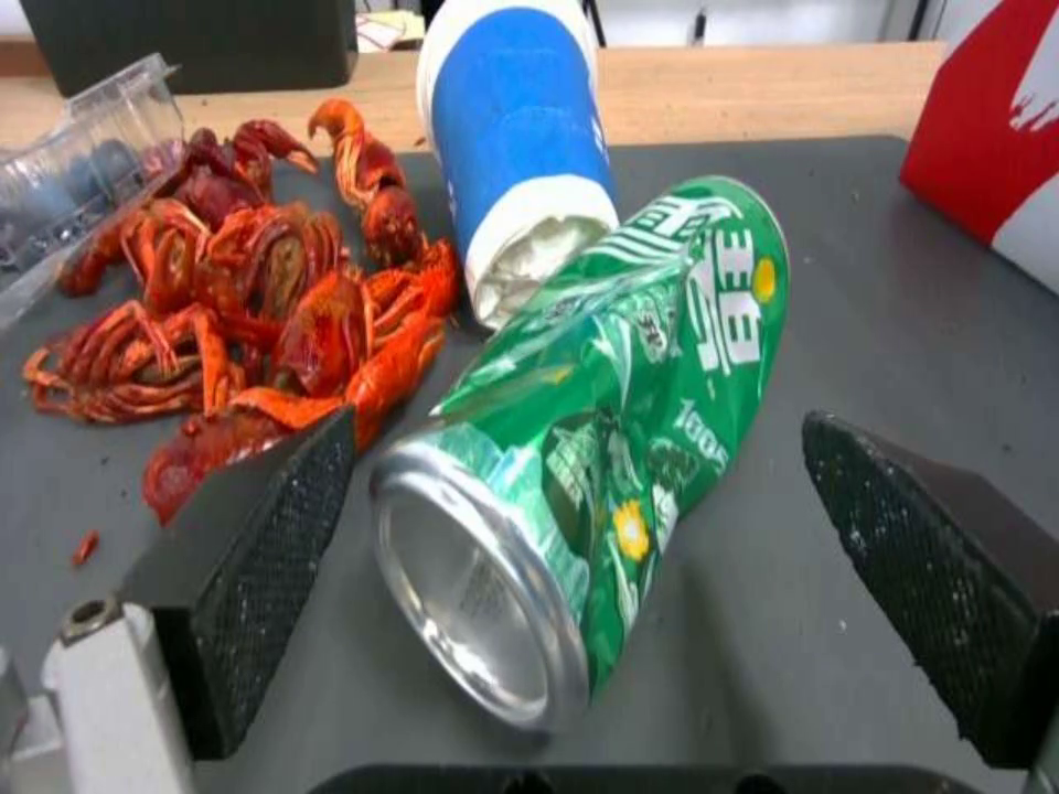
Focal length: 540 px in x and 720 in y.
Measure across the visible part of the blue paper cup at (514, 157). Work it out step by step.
Real span: about 7.2 cm
Opposite edges: (440, 167), (607, 146)
Span in the image = sqrt((607 - 440)^2 + (167 - 146)^2) = 168 px
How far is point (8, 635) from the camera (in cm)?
13.9
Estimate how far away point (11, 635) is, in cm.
13.9
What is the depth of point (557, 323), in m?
0.130
